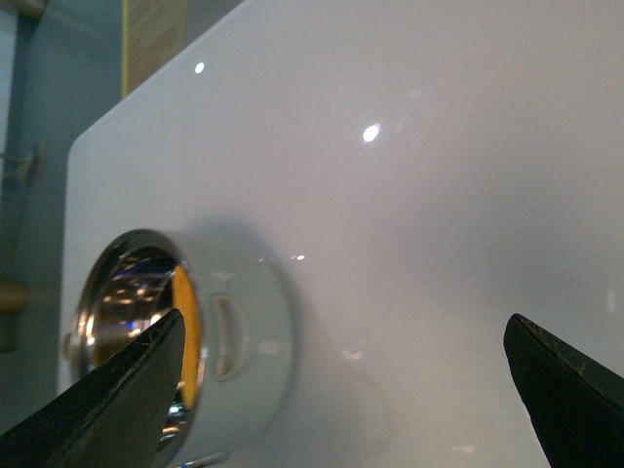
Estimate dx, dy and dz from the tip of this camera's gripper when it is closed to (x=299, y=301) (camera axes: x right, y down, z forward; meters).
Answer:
(-0.023, 0.054, 0.370)

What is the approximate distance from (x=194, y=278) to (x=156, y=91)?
22.27 inches

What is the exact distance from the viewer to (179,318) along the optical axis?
9.7cm

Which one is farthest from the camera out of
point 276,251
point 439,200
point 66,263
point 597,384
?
point 66,263

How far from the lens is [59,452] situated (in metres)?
0.06

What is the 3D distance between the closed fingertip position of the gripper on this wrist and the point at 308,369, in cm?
36.7

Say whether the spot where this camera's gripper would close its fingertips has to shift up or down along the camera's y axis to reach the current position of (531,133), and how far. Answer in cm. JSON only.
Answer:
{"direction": "up", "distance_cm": 12.1}

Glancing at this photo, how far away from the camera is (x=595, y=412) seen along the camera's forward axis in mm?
71

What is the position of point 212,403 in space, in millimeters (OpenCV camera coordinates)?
(-84, 137, 323)

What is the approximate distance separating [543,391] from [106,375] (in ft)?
0.30

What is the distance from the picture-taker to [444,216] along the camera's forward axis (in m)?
0.40

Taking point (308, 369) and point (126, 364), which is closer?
point (126, 364)

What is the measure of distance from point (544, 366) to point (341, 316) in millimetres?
358

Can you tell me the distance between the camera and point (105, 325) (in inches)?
18.35

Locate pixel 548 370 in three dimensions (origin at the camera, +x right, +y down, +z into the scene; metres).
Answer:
(0.051, 0.028, 0.082)

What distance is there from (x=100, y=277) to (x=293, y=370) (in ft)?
0.82

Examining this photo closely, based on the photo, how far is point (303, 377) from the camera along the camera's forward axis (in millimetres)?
446

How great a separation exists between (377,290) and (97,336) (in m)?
0.34

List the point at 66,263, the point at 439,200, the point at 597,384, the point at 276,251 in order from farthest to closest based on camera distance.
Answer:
the point at 66,263 → the point at 276,251 → the point at 439,200 → the point at 597,384

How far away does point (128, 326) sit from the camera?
47.9cm

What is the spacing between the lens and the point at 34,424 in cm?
6.3

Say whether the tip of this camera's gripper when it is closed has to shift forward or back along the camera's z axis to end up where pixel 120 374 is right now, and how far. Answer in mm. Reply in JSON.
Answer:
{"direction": "back", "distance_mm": 26}

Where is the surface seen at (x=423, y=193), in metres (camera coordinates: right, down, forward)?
(0.118, -0.048, 0.413)

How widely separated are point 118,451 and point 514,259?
35.4 cm

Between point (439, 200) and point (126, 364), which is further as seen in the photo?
point (439, 200)

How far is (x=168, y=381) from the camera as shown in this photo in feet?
0.30

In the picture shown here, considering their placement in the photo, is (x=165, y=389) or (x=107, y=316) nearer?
(x=165, y=389)
